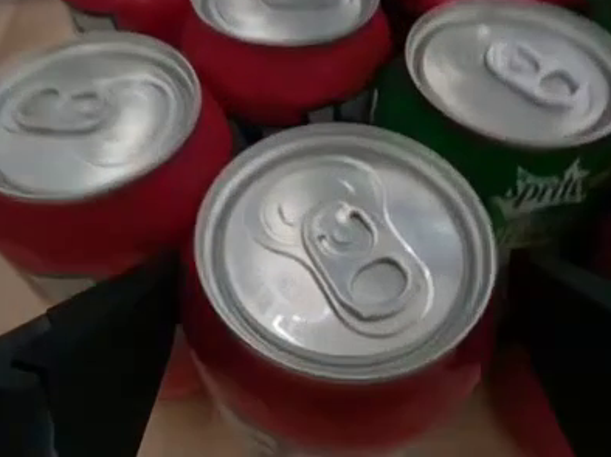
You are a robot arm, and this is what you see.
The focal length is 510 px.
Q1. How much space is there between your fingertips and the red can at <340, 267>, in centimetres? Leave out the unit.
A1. 2.3

